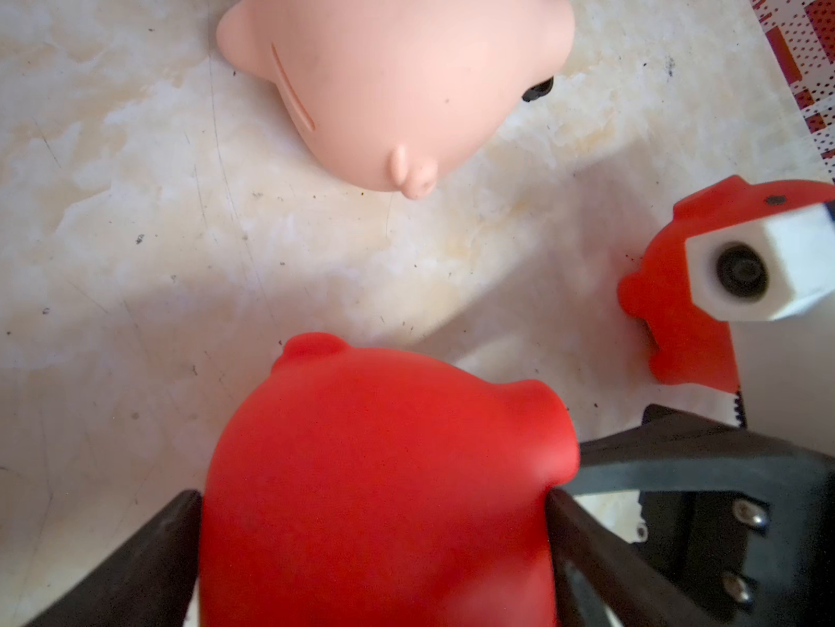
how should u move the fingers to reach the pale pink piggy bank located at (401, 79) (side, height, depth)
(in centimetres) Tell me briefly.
It's 1.0 cm to the right, 9.8 cm up and 6.5 cm forward.

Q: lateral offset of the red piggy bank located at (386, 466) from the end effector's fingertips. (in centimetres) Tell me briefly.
It comes to 0.4 cm to the right.

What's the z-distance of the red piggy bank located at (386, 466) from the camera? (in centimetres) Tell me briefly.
Looks like 7.6 cm.

